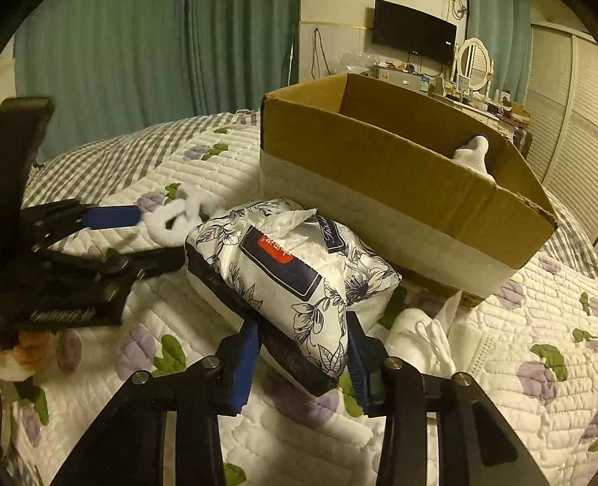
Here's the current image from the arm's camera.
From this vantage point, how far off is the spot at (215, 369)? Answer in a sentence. Relative to the camera, the spot at (215, 369) sits at a depth of 7.0 cm.
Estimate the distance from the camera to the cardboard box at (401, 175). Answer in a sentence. Relative to the camera, the cardboard box at (401, 175) sits at a depth of 12.1 cm.
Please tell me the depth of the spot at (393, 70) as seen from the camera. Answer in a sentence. The camera sees the spot at (393, 70) at a depth of 123.4 cm.
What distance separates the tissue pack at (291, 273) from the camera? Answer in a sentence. The range from the camera to the tissue pack at (291, 273) is 10.0 cm.
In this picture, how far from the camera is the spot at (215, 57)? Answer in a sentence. The spot at (215, 57) appears at a camera distance of 146.1 cm.
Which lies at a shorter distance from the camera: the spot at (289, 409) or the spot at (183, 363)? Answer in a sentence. Of the spot at (183, 363) and the spot at (289, 409), the one nearer the lens is the spot at (289, 409).
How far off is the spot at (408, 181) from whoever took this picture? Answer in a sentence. The spot at (408, 181) lies at roughly 12.1 cm from the camera.
